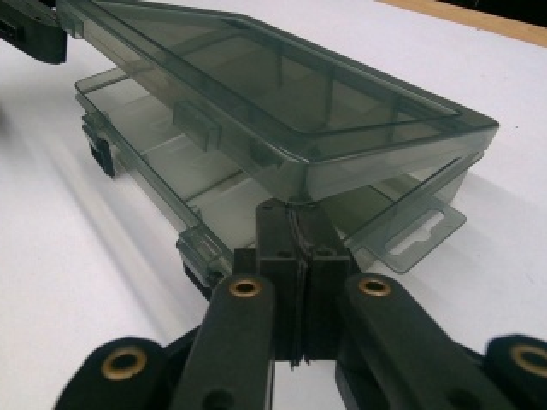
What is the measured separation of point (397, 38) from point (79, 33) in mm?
273

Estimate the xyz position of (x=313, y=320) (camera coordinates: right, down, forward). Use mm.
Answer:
(8, 24, 78)

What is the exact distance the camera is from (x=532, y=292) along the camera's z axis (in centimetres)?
16.5

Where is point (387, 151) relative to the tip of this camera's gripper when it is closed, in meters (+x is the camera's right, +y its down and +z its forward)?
(0.032, -0.023, 0.004)

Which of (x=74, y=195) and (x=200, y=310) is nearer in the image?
(x=200, y=310)

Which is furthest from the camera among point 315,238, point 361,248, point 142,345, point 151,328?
point 151,328

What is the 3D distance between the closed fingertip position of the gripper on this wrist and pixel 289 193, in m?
0.01

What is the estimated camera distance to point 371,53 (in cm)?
32.8

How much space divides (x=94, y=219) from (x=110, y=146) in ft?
0.16

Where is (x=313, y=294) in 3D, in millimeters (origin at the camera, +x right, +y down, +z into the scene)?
(8, 19, 77)

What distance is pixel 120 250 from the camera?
0.18 metres

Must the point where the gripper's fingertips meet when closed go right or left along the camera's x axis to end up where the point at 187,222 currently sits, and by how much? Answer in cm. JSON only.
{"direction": "left", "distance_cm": 3.8}

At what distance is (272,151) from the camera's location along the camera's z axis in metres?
0.10

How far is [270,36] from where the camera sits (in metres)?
0.25

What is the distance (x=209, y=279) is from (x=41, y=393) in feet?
0.27

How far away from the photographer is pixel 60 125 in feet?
0.87

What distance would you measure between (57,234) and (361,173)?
0.540 feet

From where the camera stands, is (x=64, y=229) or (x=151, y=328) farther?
(x=64, y=229)

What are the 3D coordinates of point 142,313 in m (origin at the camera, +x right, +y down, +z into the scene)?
(-0.058, 0.048, 0.160)

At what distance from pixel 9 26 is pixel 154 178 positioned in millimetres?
140

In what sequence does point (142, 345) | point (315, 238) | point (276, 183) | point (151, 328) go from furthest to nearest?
point (151, 328) → point (276, 183) → point (315, 238) → point (142, 345)

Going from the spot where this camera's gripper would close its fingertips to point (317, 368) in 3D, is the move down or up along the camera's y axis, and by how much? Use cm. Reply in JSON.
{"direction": "down", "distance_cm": 5.6}

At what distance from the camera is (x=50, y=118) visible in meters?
0.27

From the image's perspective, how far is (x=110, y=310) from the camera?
0.16 metres

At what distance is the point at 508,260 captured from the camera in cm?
17.6

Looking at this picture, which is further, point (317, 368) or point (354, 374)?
point (317, 368)

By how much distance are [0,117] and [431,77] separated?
1.105 feet
